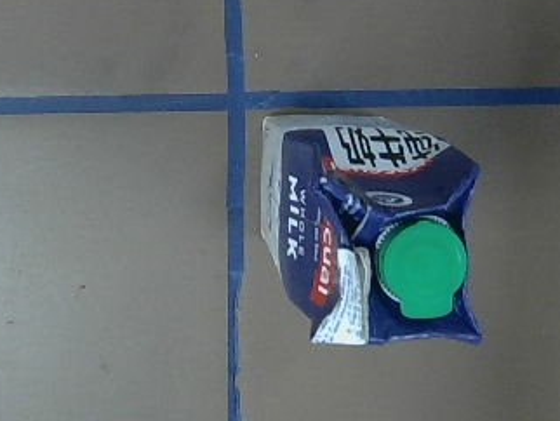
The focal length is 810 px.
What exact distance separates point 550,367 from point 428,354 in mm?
78

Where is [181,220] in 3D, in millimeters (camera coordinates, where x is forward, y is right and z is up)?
(478, -58, -6)

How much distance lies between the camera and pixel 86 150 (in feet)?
1.525

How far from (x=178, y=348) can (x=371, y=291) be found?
0.730 ft

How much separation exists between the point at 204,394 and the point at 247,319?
0.182ft

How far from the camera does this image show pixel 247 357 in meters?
0.497

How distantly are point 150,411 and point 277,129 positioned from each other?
0.196 m

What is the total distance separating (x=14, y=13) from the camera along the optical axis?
1.466 feet

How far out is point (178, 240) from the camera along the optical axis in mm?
480

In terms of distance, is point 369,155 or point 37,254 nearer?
point 369,155

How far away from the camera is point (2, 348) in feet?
1.583

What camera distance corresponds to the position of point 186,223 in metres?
0.478

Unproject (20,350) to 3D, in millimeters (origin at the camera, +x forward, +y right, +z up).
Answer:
(484, -159, -86)

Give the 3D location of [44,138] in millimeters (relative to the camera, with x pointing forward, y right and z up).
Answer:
(461, -136, 42)

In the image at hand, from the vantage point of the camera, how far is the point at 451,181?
0.303m

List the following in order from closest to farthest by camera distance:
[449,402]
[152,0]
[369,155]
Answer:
[369,155] → [152,0] → [449,402]

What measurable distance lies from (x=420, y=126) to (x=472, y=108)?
3.2 cm

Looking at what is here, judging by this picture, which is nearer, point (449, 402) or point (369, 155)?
point (369, 155)

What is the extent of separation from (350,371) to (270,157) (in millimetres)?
149

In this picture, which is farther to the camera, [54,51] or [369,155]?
[54,51]

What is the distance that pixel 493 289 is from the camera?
503 millimetres

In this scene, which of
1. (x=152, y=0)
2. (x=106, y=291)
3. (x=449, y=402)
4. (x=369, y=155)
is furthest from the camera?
(x=449, y=402)

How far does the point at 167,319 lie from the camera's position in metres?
0.488
